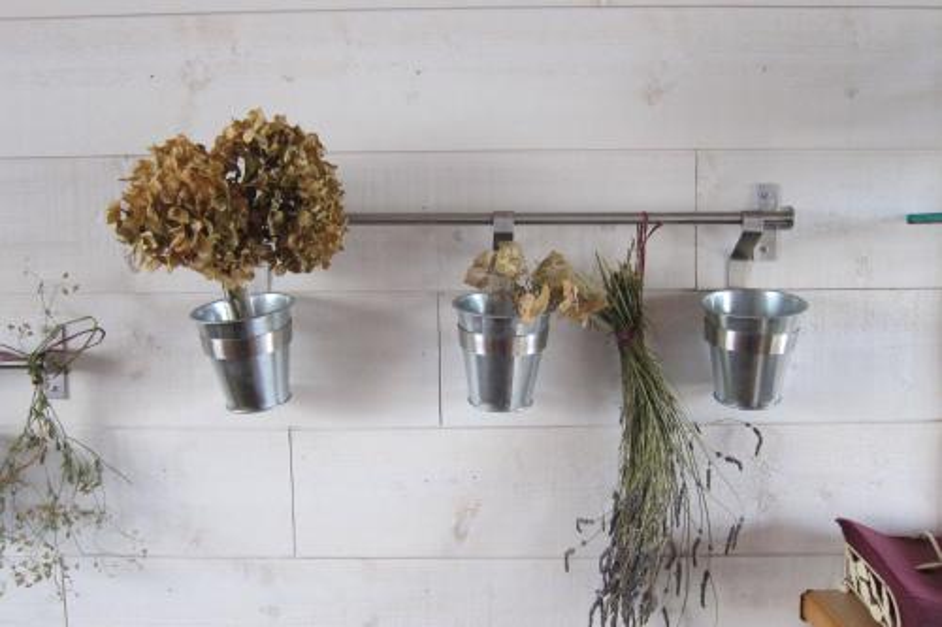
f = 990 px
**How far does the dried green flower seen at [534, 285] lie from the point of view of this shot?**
Somewhere near 43.7 inches.

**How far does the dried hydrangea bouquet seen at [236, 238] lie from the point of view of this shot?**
Somewhere near 40.3 inches.

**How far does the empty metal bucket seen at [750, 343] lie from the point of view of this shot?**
Somewhere near 43.7 inches.

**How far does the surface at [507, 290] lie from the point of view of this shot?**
Somewhere near 43.9 inches.

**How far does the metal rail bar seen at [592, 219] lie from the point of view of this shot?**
Somewhere near 46.2 inches.

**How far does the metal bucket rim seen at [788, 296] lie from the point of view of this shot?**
Somewhere near 46.7 inches.

